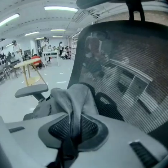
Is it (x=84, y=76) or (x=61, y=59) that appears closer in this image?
(x=84, y=76)

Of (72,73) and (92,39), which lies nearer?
(92,39)

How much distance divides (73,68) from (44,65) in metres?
2.920

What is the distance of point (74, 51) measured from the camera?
139.12 inches

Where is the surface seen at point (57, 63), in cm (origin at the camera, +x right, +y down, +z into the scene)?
(-166.4, -133.4, 304.4)

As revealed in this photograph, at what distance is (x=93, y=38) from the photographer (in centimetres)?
19.9

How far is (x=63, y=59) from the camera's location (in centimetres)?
399.3

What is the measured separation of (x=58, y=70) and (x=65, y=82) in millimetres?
977

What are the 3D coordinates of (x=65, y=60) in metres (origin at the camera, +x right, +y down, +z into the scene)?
(-1.419, -1.847, 3.837)

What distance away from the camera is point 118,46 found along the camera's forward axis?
0.459 feet

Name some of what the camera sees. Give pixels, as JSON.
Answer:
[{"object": "mesh backrest", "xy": [139, 83]}]

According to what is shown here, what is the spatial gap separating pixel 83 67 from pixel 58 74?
73.50 inches

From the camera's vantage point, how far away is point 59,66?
2.547 metres

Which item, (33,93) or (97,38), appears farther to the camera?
(33,93)

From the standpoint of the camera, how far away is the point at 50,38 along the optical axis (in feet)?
13.491

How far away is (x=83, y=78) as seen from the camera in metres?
0.254

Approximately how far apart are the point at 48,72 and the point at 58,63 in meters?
0.854

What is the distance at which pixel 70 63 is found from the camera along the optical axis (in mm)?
3170
